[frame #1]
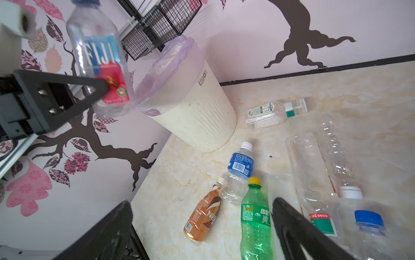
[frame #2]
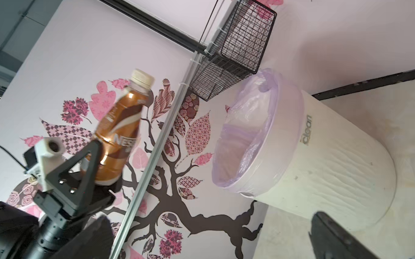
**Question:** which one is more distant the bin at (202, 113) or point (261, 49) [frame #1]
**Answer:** point (261, 49)

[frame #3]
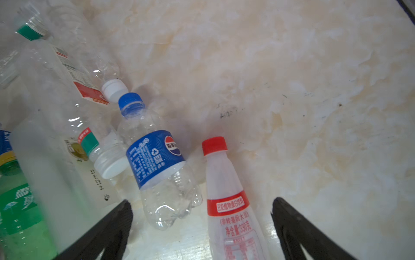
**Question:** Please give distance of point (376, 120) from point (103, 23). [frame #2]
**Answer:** 87.4 cm

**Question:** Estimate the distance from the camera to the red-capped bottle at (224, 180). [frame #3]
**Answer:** 15.8 cm

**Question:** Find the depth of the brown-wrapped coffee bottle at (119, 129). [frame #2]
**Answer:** 30.4 cm

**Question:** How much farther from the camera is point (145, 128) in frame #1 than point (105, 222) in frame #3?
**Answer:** 70.0 cm

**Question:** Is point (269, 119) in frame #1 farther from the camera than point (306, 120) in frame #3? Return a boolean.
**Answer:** true

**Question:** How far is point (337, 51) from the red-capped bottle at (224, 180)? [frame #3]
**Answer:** 22.1 cm

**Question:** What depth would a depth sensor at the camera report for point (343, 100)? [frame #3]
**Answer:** 18.4 cm

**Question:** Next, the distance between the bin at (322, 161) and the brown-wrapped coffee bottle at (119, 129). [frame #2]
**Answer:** 33.3 cm

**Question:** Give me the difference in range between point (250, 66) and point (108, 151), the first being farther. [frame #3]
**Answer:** 3.8 cm

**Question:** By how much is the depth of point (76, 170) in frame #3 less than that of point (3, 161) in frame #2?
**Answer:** 46.1 cm

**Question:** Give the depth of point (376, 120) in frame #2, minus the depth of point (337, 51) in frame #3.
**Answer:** 28.9 cm

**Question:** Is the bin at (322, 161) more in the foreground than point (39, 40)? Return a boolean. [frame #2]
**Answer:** true

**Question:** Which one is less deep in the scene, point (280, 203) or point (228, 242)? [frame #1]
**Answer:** point (280, 203)

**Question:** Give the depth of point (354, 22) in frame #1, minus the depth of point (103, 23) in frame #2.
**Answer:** -32.9 cm

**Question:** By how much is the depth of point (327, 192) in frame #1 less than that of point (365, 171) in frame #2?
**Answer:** 12.4 cm

